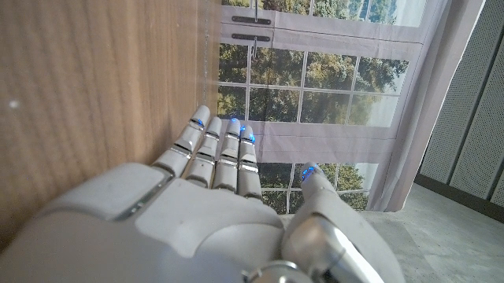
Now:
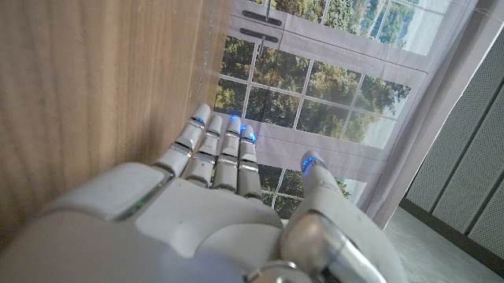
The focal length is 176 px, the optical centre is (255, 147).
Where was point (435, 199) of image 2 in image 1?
[450, 169]
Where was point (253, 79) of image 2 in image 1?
[252, 81]
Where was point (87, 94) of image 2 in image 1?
[121, 109]
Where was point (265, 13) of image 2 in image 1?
[254, 15]
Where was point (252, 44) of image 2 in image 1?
[245, 47]
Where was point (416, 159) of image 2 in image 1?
[425, 132]
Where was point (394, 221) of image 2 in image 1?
[411, 198]
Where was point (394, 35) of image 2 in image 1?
[383, 13]
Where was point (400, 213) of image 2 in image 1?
[416, 189]
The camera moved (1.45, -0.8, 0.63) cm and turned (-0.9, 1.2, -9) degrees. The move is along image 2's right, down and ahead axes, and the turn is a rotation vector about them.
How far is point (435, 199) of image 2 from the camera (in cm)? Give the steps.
Same point in image 1: (450, 169)
Lens distortion: small
Corrected for the turn = (450, 169) rotated by (0.9, -1.2, 9) degrees = (436, 195)
Disparity in y = 195 - 199 = -4 px, too small to triangulate
Depth ≈ 119.2 cm
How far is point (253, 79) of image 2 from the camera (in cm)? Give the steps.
Same point in image 1: (252, 81)
Lens distortion: small
Corrected for the turn = (252, 81) rotated by (0.9, -1.2, 9) degrees = (259, 78)
Disparity in x = 259 - 253 = 6 px, too small to triangulate
Depth ≈ 60.3 cm
